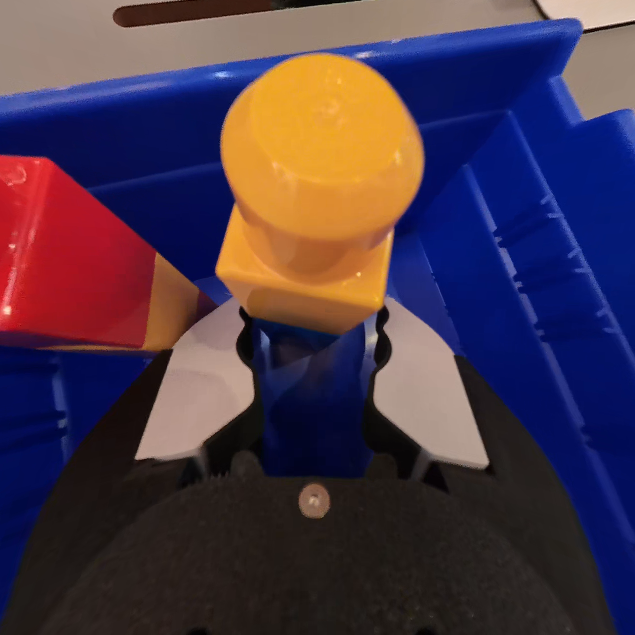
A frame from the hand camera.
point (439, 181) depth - 14.0 centimeters
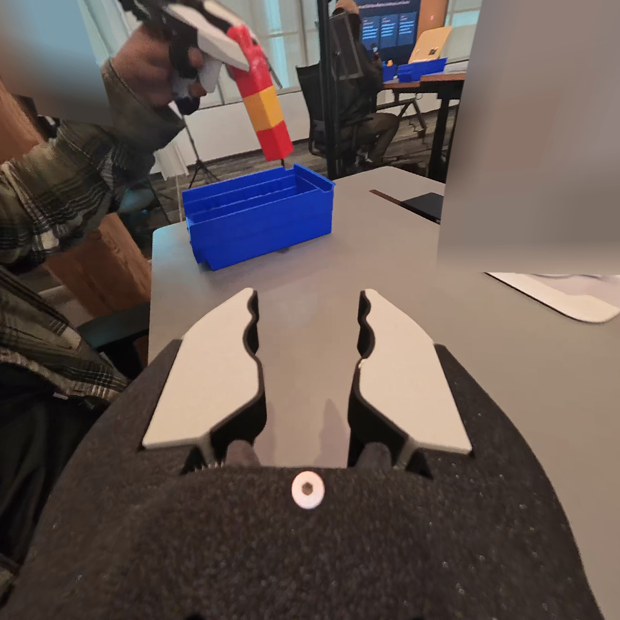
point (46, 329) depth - 31.3 centimeters
